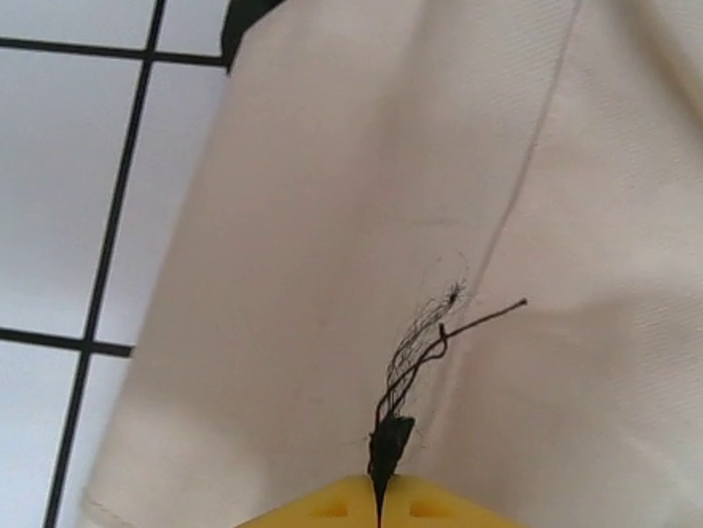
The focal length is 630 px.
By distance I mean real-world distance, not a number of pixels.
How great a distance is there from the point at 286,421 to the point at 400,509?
109 mm

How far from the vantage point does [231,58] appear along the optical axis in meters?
0.21

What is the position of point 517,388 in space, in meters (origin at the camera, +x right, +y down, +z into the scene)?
(0.047, 0.035, 0.175)

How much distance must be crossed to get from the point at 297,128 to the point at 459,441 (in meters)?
0.11

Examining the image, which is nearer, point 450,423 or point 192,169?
point 450,423

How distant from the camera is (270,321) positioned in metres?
0.19

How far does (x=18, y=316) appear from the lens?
0.668 ft

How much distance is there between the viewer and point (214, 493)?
18.3 cm

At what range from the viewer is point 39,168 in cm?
21.4

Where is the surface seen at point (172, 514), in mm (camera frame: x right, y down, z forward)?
(-52, 73, 183)

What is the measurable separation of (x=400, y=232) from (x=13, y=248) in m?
0.13

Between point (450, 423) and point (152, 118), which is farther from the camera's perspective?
point (152, 118)

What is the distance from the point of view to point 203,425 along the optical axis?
0.19 m

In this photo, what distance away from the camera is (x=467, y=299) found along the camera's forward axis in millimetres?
178

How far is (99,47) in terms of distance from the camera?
22.1cm

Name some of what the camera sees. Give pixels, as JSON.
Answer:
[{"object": "frayed black cord", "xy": [416, 356]}]

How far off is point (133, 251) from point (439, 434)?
4.40 inches

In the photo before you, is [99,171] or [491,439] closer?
[491,439]
